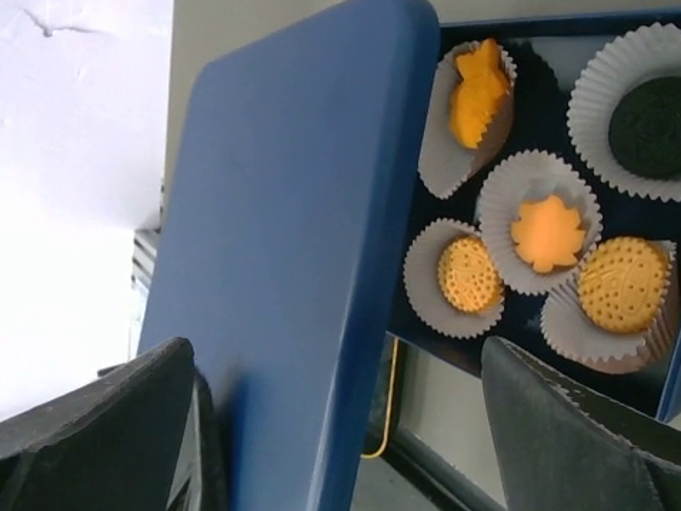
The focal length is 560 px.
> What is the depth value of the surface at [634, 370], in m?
roughly 0.251m
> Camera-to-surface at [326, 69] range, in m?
roughly 0.188m
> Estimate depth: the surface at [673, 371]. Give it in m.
roughly 0.226m
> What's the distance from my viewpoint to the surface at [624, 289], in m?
roughly 0.274m
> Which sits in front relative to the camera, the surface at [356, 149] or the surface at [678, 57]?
the surface at [356, 149]
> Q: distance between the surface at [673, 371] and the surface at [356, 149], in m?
roughly 0.166m
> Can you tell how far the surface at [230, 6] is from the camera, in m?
roughly 0.558m
